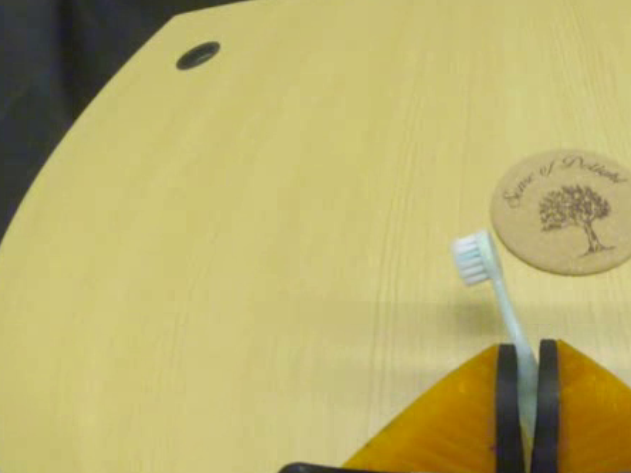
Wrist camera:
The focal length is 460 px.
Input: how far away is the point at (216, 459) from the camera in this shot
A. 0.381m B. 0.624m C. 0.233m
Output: C.
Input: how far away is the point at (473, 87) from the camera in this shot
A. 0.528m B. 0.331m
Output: B.
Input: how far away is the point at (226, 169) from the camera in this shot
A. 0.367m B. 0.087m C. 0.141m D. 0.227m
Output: A.
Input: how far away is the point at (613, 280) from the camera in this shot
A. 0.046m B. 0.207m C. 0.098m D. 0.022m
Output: B.
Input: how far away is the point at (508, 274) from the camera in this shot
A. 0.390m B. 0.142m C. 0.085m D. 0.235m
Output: D.
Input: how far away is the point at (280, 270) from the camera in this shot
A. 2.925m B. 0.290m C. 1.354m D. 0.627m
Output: B.
